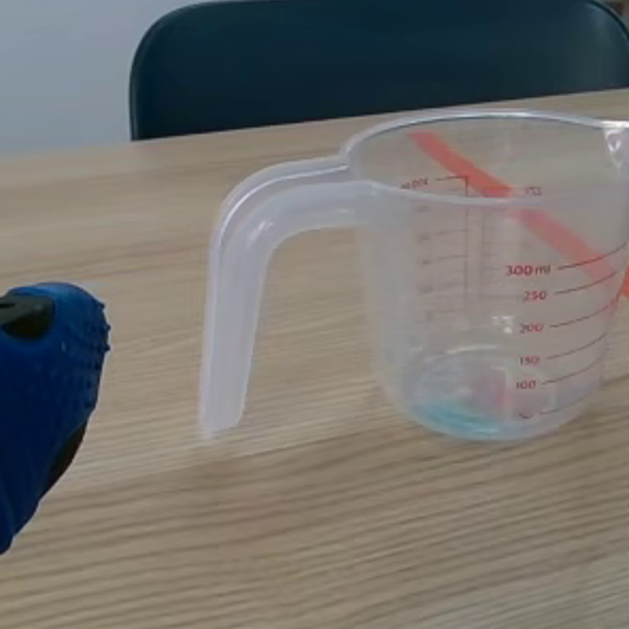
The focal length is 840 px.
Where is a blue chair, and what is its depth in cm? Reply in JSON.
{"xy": [377, 49], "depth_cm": 70.3}
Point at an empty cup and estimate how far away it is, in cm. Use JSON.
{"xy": [494, 275], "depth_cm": 23.0}
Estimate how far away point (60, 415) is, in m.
0.101
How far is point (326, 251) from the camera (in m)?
0.410
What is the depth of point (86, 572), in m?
0.221
